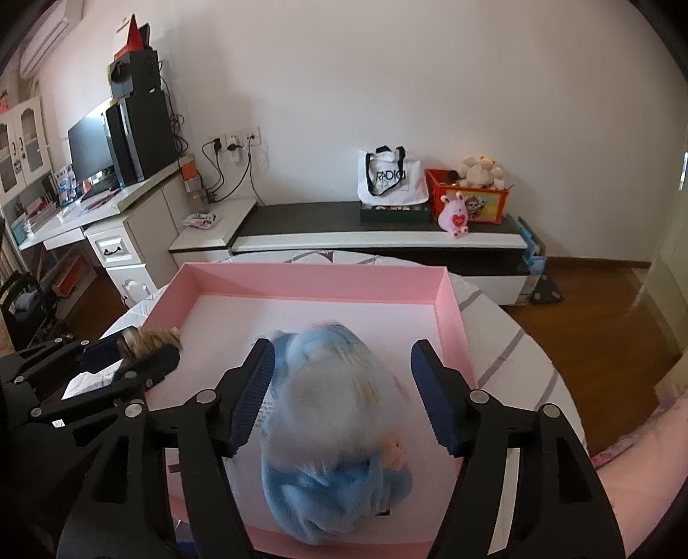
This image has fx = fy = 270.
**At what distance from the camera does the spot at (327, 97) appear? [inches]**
38 inches

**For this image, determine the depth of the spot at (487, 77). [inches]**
32 inches

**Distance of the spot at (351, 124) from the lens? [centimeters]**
103 centimeters

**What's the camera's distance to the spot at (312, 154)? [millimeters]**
1135 millimeters

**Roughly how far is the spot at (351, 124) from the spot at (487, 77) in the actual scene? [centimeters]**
70 centimeters

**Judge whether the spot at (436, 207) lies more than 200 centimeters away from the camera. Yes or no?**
No

